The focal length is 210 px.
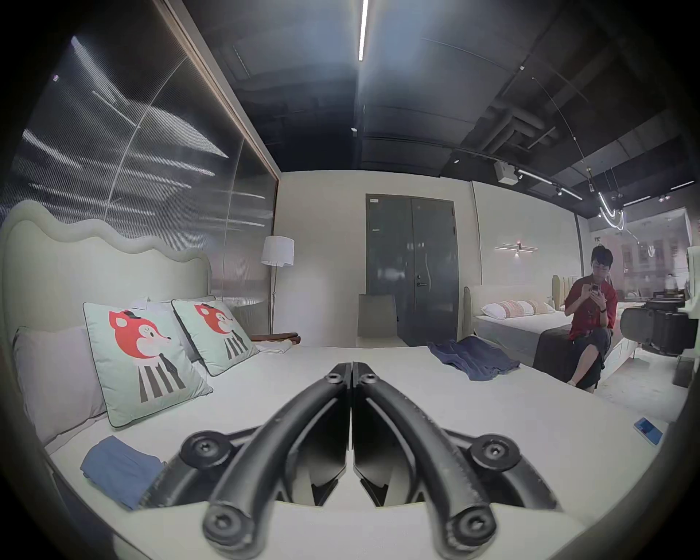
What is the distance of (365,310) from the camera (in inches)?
77.21

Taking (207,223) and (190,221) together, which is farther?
(207,223)

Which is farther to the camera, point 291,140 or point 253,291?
point 291,140

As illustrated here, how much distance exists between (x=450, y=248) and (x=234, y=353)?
3063 mm

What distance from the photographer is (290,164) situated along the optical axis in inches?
117.95

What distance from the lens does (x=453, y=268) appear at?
9.586 ft

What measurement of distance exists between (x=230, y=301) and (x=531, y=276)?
4629 millimetres

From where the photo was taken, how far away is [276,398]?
2.016 ft

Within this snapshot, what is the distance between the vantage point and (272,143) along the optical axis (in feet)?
9.936

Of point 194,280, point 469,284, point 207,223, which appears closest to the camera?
point 194,280

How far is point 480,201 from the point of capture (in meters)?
2.945

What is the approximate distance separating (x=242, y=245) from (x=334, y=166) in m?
1.954

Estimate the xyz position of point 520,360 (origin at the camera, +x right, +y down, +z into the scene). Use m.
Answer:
(1.737, 0.812, 1.543)

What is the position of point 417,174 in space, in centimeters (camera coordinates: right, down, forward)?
(109.3, -172.9, 297.1)

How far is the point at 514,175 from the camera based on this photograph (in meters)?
2.785

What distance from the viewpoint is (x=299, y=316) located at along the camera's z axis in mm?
2799

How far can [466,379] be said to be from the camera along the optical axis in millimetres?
717

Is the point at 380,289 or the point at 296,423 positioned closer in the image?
the point at 296,423

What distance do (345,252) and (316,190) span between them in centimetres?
109.7

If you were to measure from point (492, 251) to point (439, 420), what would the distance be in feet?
10.932

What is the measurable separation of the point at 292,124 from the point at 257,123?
2.037 feet

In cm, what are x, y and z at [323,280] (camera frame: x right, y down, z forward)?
(-36.3, 0.3, 286.2)

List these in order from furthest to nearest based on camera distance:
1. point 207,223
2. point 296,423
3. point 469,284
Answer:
point 469,284 > point 207,223 > point 296,423
